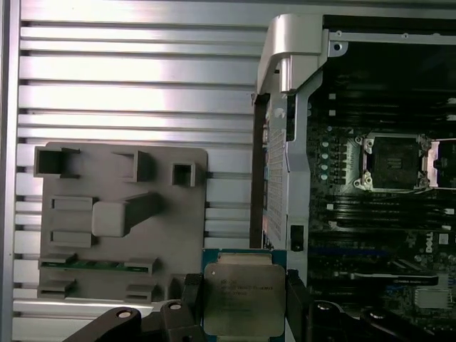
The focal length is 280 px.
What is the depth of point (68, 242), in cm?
36.5
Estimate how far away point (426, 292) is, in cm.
35.3
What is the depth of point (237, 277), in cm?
14.8
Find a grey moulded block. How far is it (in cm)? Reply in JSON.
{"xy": [54, 163], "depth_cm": 36.5}
